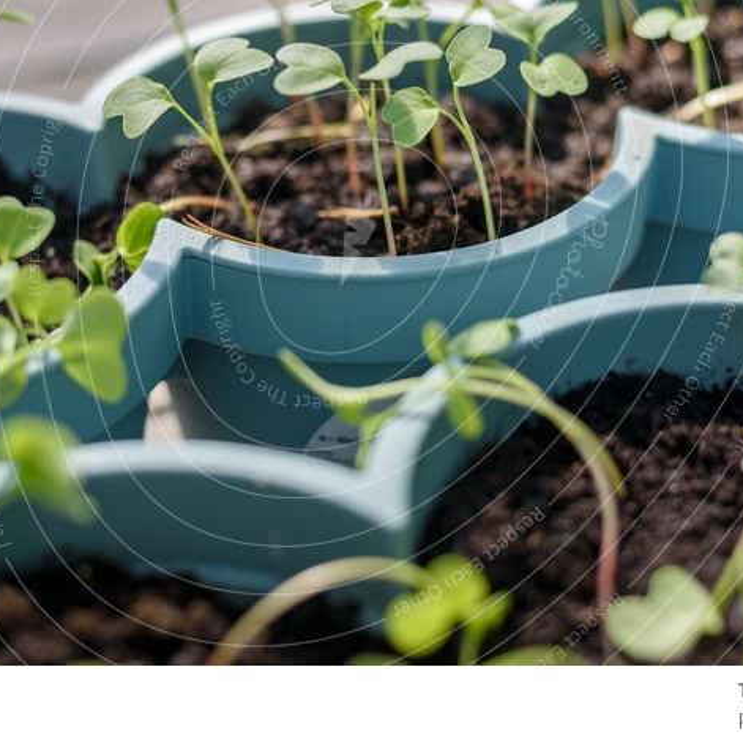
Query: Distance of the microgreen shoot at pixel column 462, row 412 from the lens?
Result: The depth is 15.1 inches.
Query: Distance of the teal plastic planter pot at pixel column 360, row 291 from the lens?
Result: The depth is 16.9 inches.
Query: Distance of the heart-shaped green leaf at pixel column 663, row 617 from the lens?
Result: The depth is 14.2 inches.
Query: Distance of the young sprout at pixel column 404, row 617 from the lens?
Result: The depth is 13.9 inches.
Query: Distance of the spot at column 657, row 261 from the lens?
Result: The depth is 18.6 inches.
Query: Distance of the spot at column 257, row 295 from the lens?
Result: The depth is 17.1 inches.
